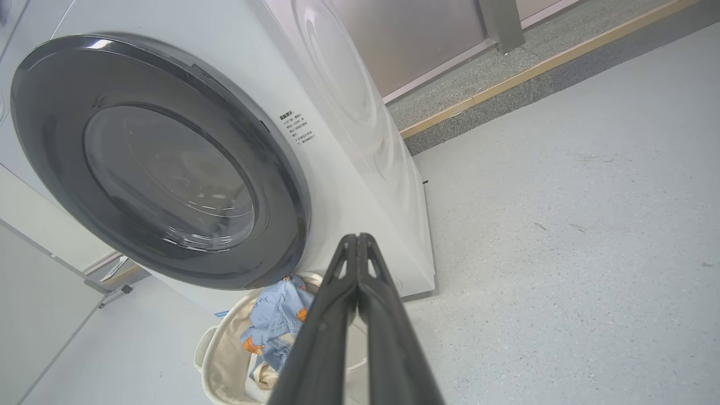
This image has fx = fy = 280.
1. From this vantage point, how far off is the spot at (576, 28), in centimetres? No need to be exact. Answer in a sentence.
From the viewpoint of this photo, the spot at (576, 28) is 94 centimetres away.
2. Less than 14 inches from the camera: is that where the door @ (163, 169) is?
no
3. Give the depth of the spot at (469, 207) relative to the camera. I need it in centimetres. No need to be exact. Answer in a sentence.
The estimated depth of the spot at (469, 207) from the camera is 76 centimetres.
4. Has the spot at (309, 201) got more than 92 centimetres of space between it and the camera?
no
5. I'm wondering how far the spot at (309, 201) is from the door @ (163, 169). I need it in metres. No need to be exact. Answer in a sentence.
The estimated distance from the spot at (309, 201) to the door @ (163, 169) is 0.29 metres.
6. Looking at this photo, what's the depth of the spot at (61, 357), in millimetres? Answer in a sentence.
From the lens, the spot at (61, 357) is about 1674 millimetres away.
